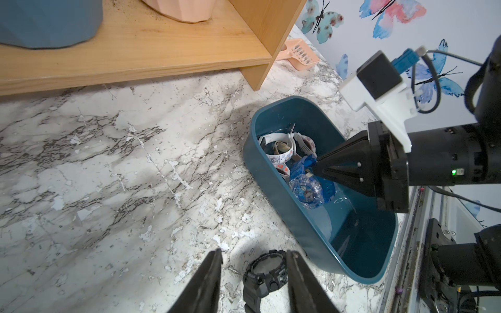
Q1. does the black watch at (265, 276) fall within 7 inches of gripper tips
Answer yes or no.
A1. yes

